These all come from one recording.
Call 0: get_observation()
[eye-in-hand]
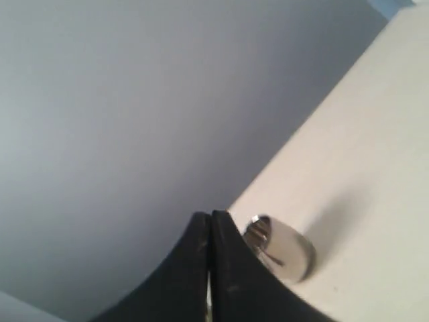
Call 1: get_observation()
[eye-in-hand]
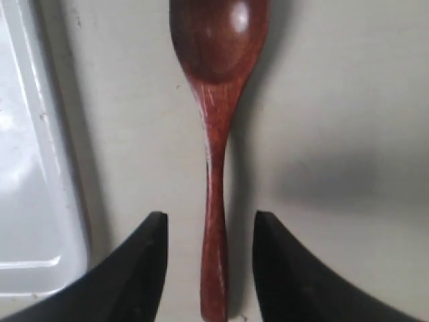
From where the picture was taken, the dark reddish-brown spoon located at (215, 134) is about 14.2 cm away.
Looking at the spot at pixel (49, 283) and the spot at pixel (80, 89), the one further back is the spot at pixel (49, 283).
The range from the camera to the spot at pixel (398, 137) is 14.4 cm.
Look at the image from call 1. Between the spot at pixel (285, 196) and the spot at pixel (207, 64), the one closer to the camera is the spot at pixel (207, 64).
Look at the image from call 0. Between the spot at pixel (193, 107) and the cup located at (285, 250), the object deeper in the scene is the spot at pixel (193, 107).
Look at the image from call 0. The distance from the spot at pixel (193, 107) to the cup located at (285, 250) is 55.2 cm.
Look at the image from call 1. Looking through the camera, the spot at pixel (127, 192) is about 16.8 cm away.
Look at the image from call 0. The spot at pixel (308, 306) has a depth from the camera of 6.5 cm.
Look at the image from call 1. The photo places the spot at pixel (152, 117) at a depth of 15.6 cm.
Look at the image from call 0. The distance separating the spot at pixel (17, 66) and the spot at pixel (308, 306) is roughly 90.1 cm.
